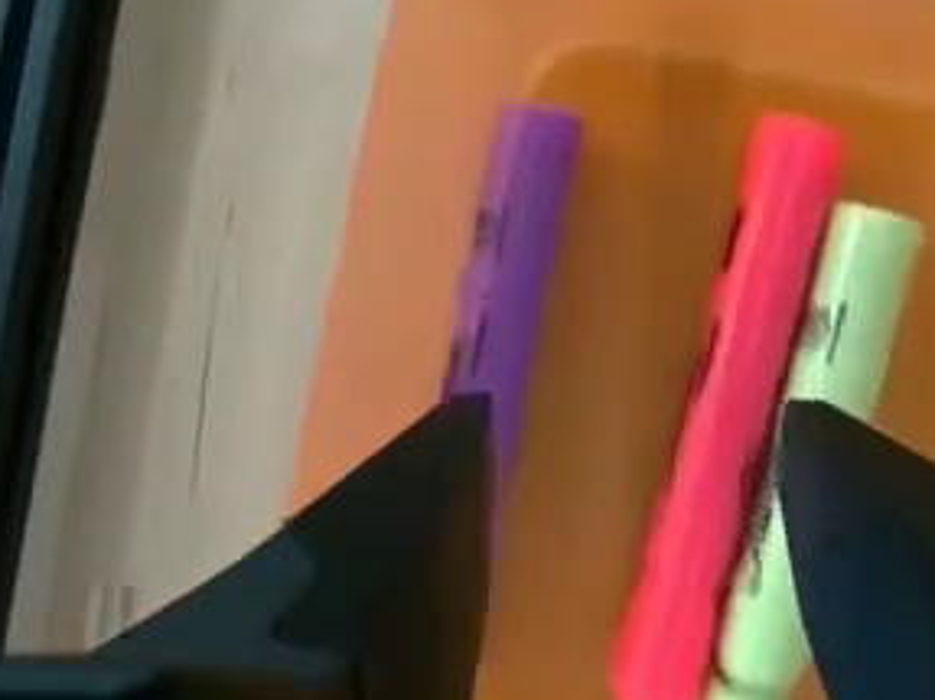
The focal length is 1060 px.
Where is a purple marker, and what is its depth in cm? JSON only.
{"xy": [535, 148], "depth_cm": 20.7}
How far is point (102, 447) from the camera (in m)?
0.235
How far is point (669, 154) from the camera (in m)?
0.223
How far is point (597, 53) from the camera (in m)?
0.225
